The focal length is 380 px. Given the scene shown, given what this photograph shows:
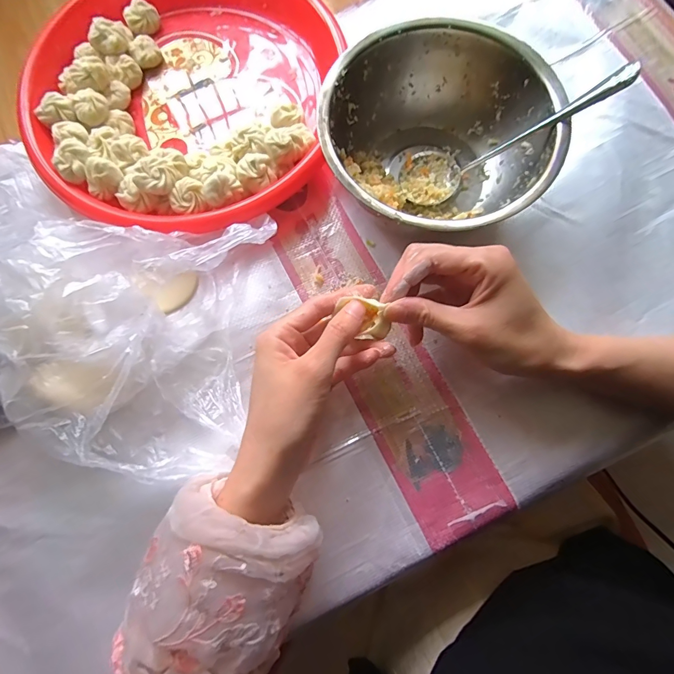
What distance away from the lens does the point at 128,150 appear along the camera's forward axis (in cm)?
33.2

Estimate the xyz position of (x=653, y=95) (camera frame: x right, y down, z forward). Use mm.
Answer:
(308, -235, 374)

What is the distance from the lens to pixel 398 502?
0.29 m

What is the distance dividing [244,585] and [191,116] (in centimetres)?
40.6

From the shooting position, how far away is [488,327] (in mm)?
245

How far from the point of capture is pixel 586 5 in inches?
15.97

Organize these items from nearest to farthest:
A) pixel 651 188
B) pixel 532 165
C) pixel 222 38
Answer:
pixel 532 165 < pixel 651 188 < pixel 222 38

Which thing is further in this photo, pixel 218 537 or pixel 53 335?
pixel 53 335

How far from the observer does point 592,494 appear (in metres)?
0.46

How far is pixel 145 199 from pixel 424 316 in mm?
254

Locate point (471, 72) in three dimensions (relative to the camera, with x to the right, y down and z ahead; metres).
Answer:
(0.119, -0.234, 0.339)

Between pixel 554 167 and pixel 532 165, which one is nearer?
pixel 554 167

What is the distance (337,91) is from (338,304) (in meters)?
0.18

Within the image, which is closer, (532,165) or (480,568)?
(532,165)

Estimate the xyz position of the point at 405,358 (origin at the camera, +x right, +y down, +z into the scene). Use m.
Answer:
(0.058, 0.018, 0.320)

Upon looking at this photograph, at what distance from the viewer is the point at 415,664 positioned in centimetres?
35.6

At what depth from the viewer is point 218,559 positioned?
0.676ft

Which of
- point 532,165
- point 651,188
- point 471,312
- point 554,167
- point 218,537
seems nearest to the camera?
point 218,537

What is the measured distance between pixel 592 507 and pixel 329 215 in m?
0.44

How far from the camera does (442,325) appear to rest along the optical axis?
9.88 inches

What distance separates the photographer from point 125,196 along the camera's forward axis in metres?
0.33

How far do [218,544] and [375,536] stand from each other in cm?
12.9

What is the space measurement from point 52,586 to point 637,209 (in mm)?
565
